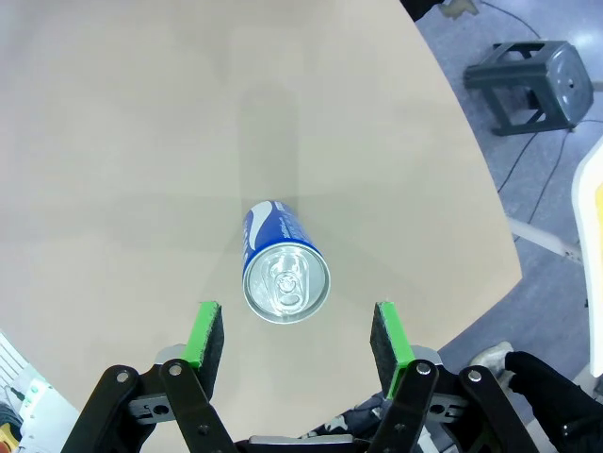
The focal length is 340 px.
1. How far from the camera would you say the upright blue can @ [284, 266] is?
approximately 0.195 m
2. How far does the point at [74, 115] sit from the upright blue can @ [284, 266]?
approximately 0.251 m
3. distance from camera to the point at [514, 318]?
approximately 1.539 m
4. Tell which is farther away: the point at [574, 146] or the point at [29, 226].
the point at [574, 146]
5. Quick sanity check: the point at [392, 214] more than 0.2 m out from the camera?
yes
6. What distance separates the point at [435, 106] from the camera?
approximately 0.312 m
